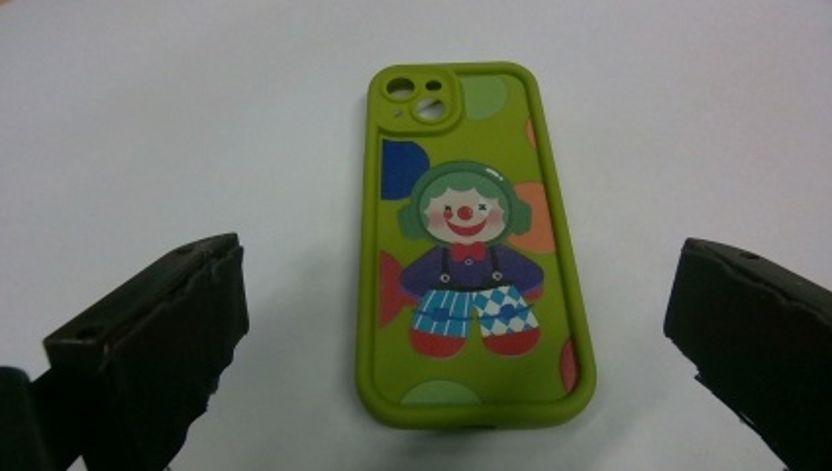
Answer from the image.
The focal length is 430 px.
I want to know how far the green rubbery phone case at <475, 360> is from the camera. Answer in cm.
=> 13.5
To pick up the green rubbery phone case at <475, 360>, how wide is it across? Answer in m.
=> 0.074
